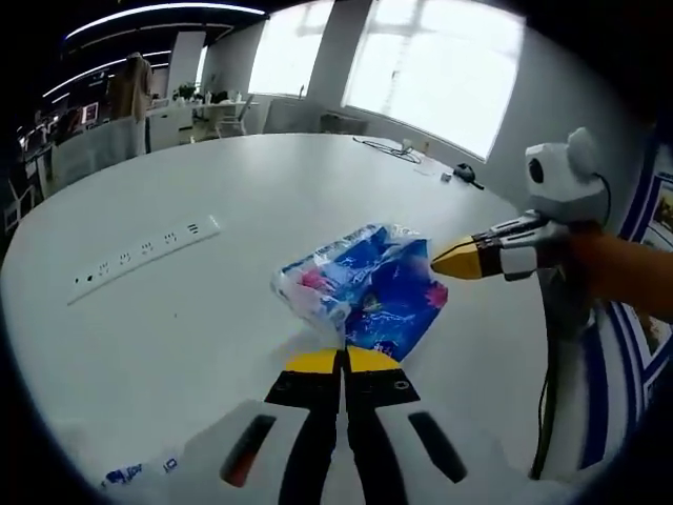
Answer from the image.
camera-nearest of pixel (x=339, y=102) and pixel (x=285, y=218): pixel (x=285, y=218)
d(pixel (x=212, y=121), pixel (x=341, y=213)) (mm): 3754
camera-to-pixel (x=212, y=121) distance (mm): 2738
